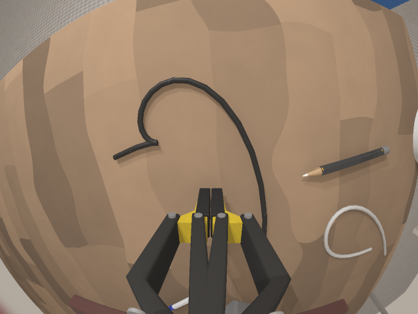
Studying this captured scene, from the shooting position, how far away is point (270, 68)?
125 millimetres

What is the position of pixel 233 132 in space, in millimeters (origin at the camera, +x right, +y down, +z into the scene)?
(19, -18, 137)

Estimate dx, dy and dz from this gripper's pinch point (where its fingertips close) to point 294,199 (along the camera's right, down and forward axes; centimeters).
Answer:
(7.6, 0.6, 0.8)

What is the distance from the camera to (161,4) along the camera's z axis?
0.372ft

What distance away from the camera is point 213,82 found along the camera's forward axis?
0.129 metres

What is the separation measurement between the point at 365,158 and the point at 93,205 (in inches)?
10.85

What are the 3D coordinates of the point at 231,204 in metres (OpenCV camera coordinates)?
(0.019, 0.040, 0.150)

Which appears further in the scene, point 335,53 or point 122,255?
point 122,255

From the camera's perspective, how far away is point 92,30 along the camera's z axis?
117 mm

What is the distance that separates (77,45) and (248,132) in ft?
0.601

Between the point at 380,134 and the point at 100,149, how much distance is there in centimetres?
28.3

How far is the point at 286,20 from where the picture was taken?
0.114m

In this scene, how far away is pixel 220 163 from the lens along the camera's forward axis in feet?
0.468

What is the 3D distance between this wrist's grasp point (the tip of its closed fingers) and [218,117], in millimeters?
63

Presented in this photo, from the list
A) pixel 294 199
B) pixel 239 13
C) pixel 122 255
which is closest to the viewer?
pixel 239 13

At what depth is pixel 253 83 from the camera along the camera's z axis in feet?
0.421

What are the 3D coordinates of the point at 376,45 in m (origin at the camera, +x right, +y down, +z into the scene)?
(0.185, -0.123, 0.110)

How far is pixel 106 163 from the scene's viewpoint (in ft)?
0.476

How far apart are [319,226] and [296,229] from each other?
2.8 cm

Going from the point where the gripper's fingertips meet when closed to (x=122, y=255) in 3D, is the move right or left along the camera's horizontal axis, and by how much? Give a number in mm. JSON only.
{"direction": "left", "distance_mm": 100}

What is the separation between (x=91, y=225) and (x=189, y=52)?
198 millimetres

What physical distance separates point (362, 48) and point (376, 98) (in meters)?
0.054

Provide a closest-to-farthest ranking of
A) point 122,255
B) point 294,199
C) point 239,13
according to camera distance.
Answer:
point 239,13
point 294,199
point 122,255

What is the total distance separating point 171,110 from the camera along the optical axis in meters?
0.135
